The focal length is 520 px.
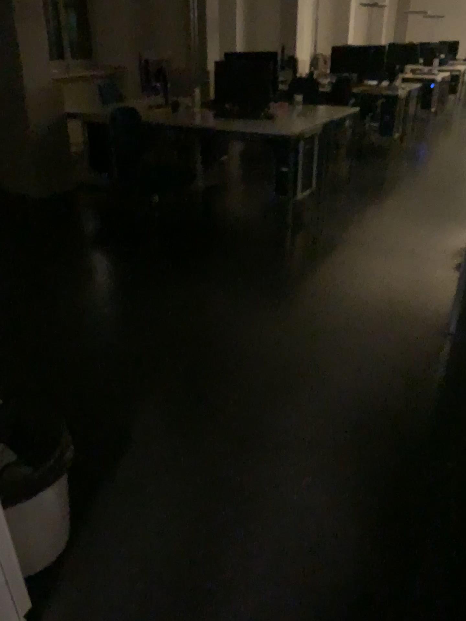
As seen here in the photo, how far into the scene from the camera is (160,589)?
56.7 inches

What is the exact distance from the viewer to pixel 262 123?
169 inches

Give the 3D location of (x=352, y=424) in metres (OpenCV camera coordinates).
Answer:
(0.47, 0.47, 2.04)

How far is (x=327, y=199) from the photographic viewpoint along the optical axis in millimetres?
4699

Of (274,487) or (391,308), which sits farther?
(391,308)

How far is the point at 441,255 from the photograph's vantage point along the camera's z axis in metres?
3.58

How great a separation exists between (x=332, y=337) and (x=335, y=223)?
1.74 m

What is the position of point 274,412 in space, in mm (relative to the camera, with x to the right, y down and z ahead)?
(171, 440, 2113)

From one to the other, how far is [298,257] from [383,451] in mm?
1866

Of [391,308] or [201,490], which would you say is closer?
[201,490]

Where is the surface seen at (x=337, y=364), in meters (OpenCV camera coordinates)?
(0.49, 0.28, 2.41)

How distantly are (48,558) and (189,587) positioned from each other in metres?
0.41

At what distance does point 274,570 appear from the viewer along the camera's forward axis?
1487 millimetres

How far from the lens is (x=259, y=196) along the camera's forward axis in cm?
483

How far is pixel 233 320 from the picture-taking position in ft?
9.20

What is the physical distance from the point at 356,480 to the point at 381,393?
523mm

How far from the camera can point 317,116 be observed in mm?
4484

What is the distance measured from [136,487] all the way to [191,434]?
0.32 meters

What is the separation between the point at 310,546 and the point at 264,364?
979 millimetres

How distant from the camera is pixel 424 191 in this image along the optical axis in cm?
487
